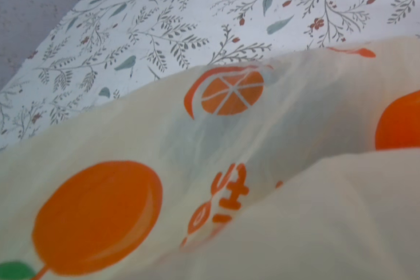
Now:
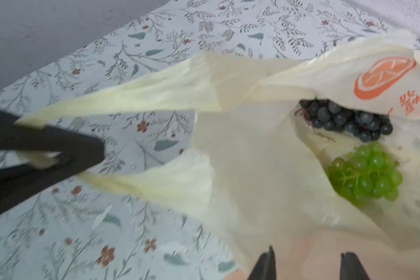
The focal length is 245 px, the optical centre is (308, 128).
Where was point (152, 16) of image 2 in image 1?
[1, 97]
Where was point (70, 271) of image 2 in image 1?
out of view
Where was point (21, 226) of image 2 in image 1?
out of view
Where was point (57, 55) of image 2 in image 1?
out of view
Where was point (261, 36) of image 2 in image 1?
[133, 61]
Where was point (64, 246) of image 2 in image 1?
out of view
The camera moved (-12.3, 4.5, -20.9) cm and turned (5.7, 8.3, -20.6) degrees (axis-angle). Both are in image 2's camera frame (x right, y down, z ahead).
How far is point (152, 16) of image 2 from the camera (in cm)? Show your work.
Match in image 1: (1, 97)
Lens distortion: small, but non-square pixels can throw off triangulation
Estimated depth ≈ 50.2 cm
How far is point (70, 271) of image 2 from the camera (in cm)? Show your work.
Match in image 1: out of view, so can't triangulate
Estimated depth ≈ 26.7 cm
